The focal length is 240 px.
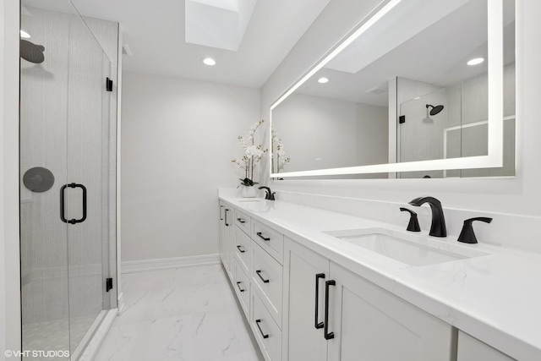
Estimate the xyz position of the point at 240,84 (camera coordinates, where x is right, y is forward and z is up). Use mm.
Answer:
(-403, 3186, 1283)

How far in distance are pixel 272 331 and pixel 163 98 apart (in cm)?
278

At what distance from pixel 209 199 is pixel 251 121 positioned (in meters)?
1.21

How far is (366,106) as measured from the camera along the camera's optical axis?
1.43 m

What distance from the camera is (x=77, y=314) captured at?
1415 mm

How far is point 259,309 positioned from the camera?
1404 millimetres

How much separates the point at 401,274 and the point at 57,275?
59.1 inches

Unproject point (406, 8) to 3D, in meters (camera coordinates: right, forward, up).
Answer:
(0.65, 1.14, 0.83)

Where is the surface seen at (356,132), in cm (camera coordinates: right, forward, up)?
(56, 155, 32)

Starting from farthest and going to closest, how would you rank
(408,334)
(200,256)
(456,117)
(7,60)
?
1. (200,256)
2. (456,117)
3. (7,60)
4. (408,334)

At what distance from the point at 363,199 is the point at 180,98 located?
8.40ft

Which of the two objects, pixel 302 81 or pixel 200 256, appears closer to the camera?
pixel 302 81

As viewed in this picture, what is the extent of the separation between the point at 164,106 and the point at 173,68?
460mm

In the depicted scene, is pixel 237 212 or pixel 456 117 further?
pixel 237 212

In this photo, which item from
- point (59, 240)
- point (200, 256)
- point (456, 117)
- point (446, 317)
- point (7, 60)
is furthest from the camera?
point (200, 256)

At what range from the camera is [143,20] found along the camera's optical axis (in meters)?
1.92

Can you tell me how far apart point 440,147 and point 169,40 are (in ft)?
7.65

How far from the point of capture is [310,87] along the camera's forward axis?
2.02 m

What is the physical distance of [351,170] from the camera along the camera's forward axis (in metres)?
1.57

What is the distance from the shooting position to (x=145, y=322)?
5.98ft

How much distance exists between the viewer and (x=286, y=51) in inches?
92.3

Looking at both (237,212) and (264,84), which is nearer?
(237,212)

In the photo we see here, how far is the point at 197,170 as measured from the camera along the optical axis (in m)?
3.03
